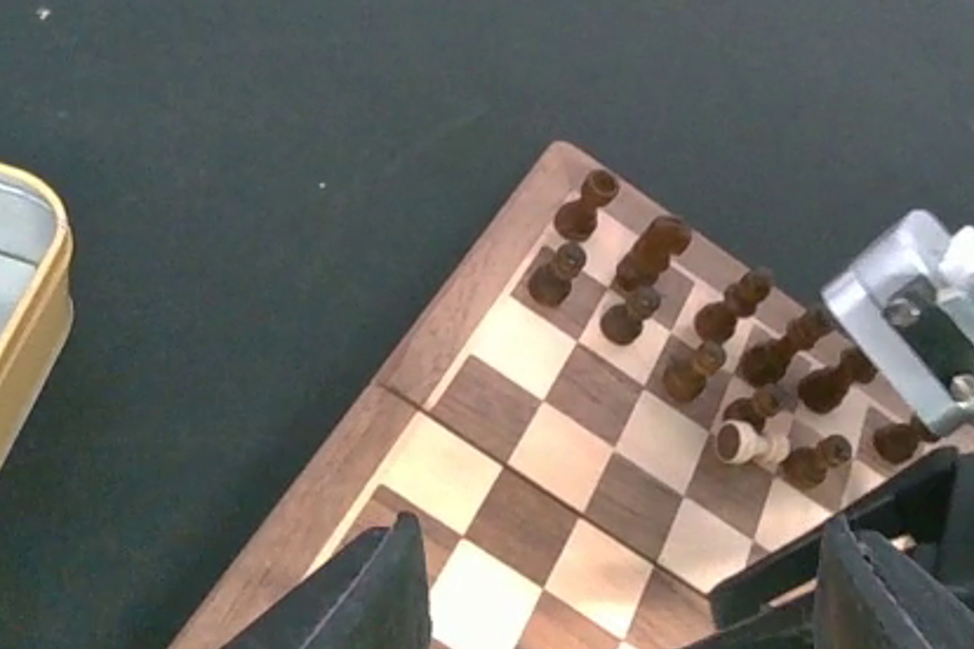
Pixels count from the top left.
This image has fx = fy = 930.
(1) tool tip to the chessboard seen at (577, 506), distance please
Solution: Approx. 8.7 in.
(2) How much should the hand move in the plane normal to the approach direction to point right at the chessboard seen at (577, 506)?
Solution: 0.7 in to the left, 5.4 in down.
